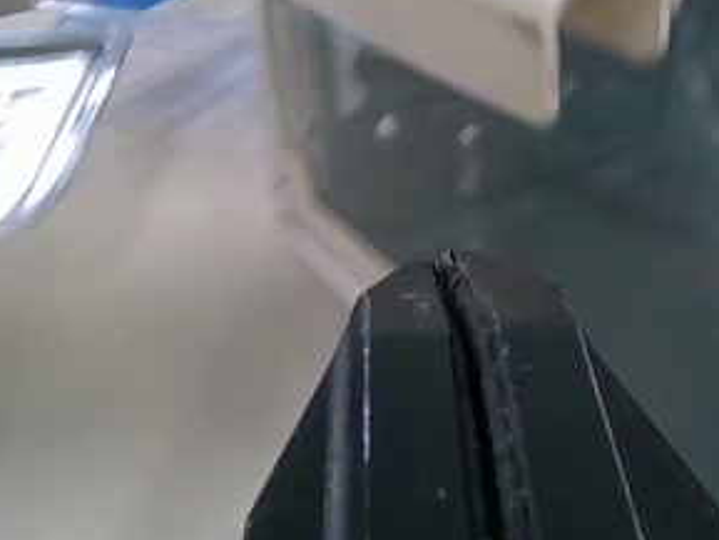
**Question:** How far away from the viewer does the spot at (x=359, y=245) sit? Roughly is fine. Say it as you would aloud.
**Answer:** thirty-seven centimetres

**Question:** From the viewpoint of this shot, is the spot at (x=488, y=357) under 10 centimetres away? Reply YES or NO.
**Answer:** YES

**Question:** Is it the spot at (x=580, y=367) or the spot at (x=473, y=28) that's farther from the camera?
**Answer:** the spot at (x=473, y=28)

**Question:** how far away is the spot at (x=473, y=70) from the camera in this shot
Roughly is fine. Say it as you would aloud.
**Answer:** twenty centimetres

